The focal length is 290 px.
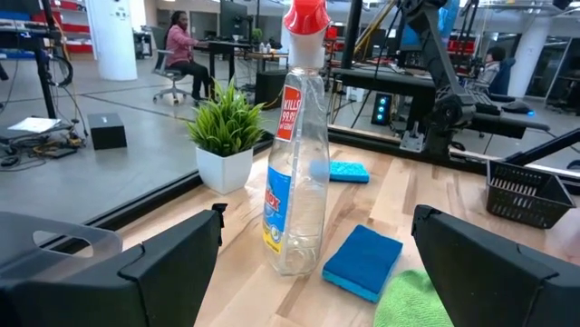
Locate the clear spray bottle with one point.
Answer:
[298, 154]

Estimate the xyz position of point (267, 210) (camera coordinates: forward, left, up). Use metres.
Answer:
(0.306, 0.026, -0.046)

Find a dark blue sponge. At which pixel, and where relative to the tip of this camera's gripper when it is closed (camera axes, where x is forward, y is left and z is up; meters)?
[363,262], offset (0.216, -0.069, -0.087)

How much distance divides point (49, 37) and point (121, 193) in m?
1.803

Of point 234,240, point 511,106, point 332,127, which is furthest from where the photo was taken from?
point 511,106

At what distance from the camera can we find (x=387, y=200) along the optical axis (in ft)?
1.642

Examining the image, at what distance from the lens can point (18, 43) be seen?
252.8cm

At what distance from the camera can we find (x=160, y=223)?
0.384 metres

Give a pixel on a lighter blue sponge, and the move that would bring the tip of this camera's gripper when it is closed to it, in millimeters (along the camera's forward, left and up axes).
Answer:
(349,172), offset (451, -98, 8)

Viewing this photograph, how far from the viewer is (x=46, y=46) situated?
8.706 feet

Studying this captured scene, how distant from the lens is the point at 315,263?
0.323 metres

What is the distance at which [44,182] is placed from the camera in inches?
81.85

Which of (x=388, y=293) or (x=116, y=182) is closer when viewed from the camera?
(x=388, y=293)

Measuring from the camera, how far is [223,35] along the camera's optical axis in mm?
3936

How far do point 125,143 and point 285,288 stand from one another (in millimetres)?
3008

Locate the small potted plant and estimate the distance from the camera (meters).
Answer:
(227,136), 0.428 meters

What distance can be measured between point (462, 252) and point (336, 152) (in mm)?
633

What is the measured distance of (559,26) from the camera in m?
4.281

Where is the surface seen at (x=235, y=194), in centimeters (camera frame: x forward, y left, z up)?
(47.0, 9.2, -4.6)

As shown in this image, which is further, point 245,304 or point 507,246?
point 245,304

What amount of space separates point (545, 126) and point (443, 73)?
0.566m
